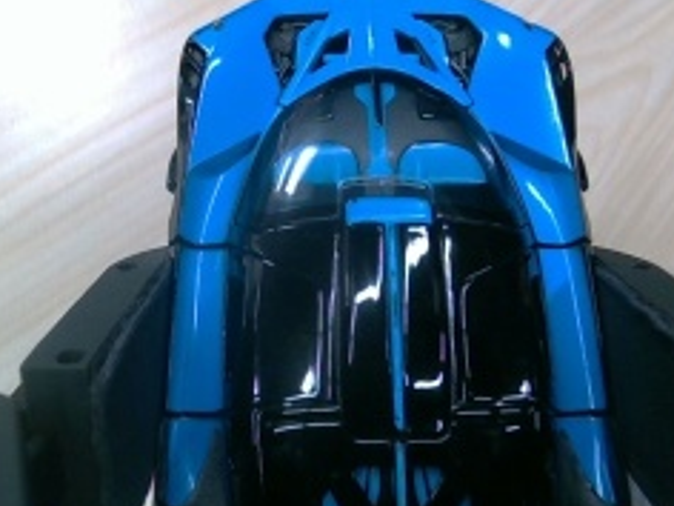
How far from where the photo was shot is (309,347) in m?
0.083

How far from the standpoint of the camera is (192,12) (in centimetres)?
28.5

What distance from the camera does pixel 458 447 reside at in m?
0.080

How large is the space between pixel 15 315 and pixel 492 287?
6.82 inches

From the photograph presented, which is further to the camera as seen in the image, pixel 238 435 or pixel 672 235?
pixel 672 235

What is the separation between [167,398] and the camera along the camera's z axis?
3.27 inches

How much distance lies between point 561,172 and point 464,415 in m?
0.037

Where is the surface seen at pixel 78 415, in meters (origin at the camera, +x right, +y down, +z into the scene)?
(-0.028, 0.017, 0.065)

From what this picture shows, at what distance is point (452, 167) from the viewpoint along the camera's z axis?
0.089m

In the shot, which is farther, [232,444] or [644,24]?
[644,24]

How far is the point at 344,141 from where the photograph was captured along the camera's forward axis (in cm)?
9.1

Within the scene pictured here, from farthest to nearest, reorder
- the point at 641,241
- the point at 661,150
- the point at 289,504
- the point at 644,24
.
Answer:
the point at 644,24 → the point at 661,150 → the point at 641,241 → the point at 289,504

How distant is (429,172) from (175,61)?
21.0 cm

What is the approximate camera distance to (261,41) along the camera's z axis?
0.318ft

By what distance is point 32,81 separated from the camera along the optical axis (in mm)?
251

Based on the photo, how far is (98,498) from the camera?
0.221 feet

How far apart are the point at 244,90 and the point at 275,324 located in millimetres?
36

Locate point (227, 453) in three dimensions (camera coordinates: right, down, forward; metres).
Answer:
(-0.014, 0.026, 0.081)

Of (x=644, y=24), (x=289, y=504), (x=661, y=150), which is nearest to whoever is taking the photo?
(x=289, y=504)

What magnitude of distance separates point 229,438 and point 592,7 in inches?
12.79

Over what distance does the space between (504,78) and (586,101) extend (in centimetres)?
21.8

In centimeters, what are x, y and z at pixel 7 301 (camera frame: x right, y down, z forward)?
(-11.0, 1.6, 20.3)
